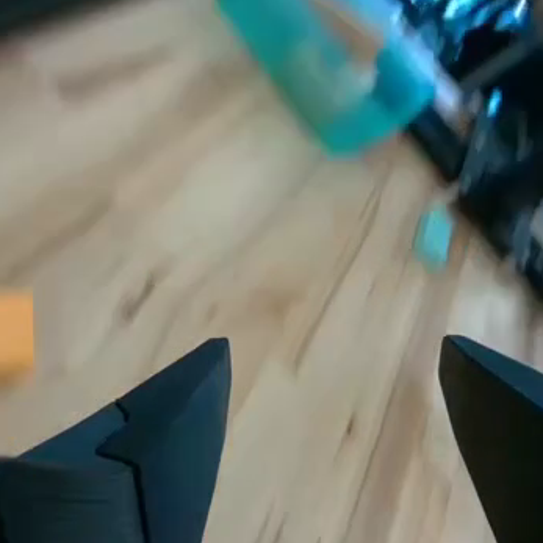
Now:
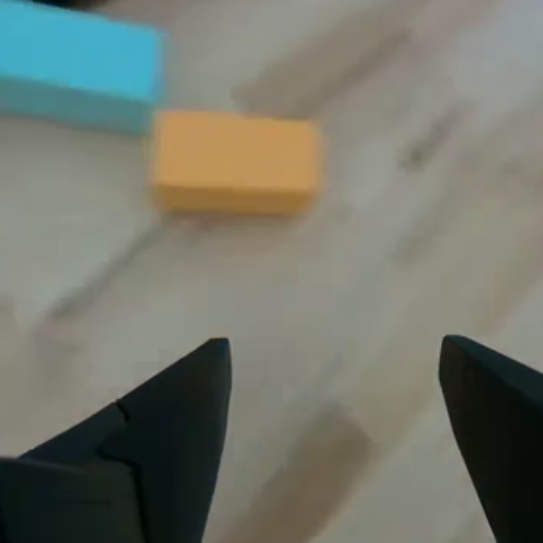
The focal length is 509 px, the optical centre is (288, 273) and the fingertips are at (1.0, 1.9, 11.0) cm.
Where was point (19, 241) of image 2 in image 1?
out of view
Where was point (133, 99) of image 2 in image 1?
out of view
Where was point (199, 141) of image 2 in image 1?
out of view
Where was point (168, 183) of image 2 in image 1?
out of view
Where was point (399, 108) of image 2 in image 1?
[109, 267]
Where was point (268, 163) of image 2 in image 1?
out of view
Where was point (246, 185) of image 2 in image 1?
out of view
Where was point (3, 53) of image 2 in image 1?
out of view
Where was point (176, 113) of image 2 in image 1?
out of view
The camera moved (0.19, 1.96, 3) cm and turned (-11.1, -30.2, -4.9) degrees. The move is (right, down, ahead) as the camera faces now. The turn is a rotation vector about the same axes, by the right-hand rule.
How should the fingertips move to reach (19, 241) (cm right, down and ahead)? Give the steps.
In image 1: out of view, so can't triangulate
Estimated depth ≈ 19.2 cm
Right of the camera = (x − centre x) × depth / focal length = (19 − 288) × 19.2 / 509 = -10.1 cm
Down from the camera = (y − centre y) × depth / focal length = (241 − 273) × 19.2 / 509 = -1.2 cm
Offset = (right, down, depth) − fingertips = (-10.1, -1.2, 19.2) − (1.0, 1.9, 11.0) = (-11.1, -3.1, 8.2) cm
Between the fingers? no
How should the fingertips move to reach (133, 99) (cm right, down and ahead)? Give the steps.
In image 1: out of view, so can't triangulate
Estimated depth ≈ 18.2 cm
Right of the camera = (x − centre x) × depth / focal length = (133 − 288) × 18.2 / 509 = -5.5 cm
Down from the camera = (y − centre y) × depth / focal length = (99 − 273) × 18.2 / 509 = -6.2 cm
Offset = (right, down, depth) − fingertips = (-5.5, -6.2, 18.2) − (1.0, 1.9, 11.0) = (-6.5, -8.1, 7.2) cm
Between the fingers? no
